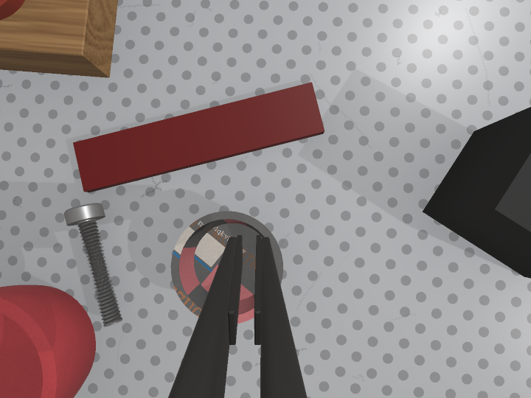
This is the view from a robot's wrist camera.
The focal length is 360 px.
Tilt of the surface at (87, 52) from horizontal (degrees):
90
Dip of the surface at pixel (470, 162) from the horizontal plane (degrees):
90
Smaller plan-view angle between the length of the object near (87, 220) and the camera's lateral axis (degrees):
74
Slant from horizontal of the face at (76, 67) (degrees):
90
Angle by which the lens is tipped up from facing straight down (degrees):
3
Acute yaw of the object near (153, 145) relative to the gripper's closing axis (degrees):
14
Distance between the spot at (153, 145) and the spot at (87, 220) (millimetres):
42
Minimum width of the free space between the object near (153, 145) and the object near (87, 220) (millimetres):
7
